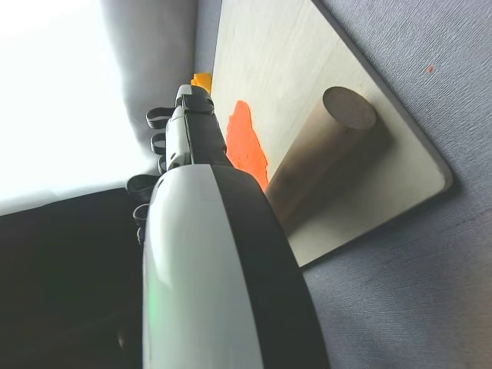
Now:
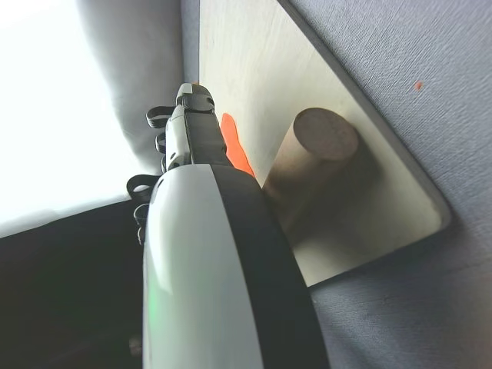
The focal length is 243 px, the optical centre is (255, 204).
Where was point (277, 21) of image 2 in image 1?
[304, 13]
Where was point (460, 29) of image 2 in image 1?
[467, 23]
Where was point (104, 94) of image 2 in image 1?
[116, 77]
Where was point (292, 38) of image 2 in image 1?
[317, 29]
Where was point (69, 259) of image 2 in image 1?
[66, 241]
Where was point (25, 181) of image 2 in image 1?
[28, 159]
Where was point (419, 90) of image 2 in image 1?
[430, 73]
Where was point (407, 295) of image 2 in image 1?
[410, 256]
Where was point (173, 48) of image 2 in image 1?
[187, 38]
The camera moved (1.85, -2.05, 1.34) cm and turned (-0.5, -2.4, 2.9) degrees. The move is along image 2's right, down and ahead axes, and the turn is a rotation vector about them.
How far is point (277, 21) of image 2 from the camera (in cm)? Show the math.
In image 1: (304, 13)
Lens distortion: too large to triangulate
Depth ~ 13.5 cm
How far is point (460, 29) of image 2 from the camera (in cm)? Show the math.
In image 1: (467, 23)
Lens distortion: too large to triangulate
Depth ~ 6.6 cm
